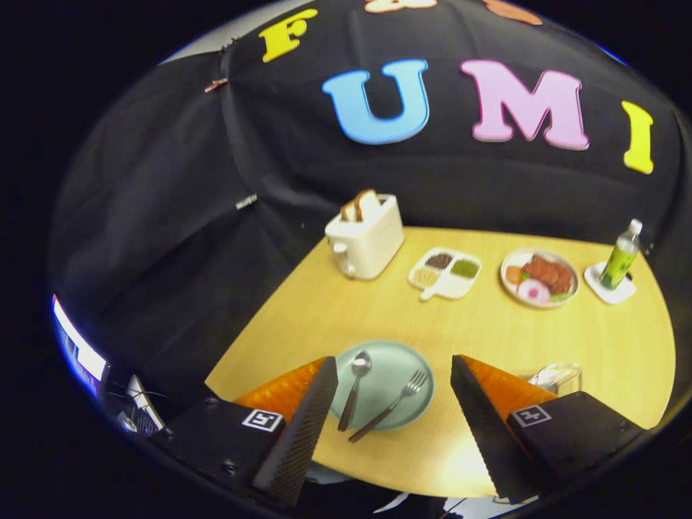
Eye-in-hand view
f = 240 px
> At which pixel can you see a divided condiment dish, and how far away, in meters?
(447, 273), 0.539 m
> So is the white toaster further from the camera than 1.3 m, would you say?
No.
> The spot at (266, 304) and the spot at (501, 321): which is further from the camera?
The spot at (266, 304).
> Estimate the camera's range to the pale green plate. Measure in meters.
0.398 m.
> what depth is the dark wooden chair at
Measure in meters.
I can't tell, because I don't see any dark wooden chair.
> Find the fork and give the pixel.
(396, 401)
